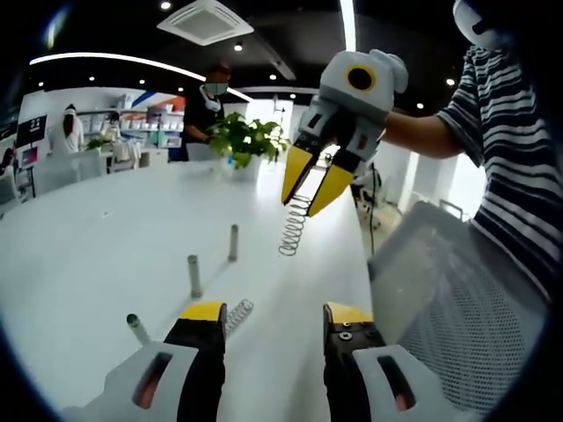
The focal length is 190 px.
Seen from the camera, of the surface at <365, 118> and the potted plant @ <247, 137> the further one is the potted plant @ <247, 137>.
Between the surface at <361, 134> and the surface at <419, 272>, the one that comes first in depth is the surface at <361, 134>.
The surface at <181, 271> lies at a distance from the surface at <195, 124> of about 129.1cm.
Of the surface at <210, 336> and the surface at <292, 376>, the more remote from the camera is the surface at <292, 376>.
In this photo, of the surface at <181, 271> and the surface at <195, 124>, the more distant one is the surface at <195, 124>.
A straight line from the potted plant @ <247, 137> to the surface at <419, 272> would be 80.7cm long.
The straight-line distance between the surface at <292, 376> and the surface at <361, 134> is 23.9cm.
